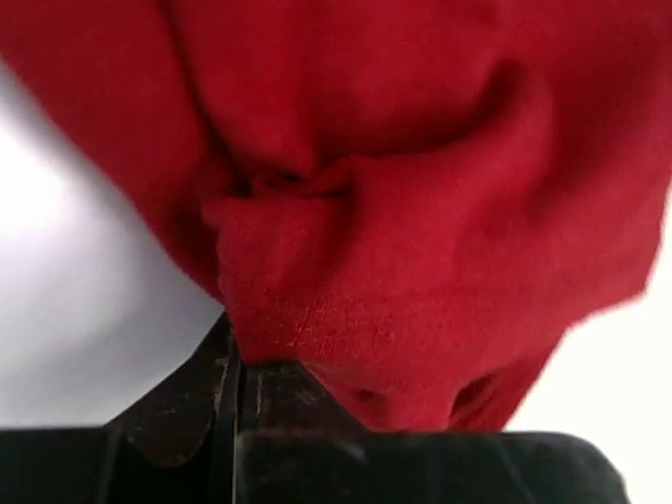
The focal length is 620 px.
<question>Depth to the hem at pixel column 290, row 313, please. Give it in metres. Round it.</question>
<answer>0.12 metres</answer>
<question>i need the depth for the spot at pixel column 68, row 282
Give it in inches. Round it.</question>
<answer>5 inches</answer>
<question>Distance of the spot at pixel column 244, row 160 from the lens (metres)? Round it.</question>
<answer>0.13 metres</answer>
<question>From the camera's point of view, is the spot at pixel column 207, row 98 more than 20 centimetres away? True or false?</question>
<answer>false</answer>
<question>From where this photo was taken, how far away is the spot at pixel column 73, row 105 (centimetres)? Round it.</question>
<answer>11 centimetres</answer>
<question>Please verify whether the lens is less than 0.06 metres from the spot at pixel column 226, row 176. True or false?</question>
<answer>false</answer>
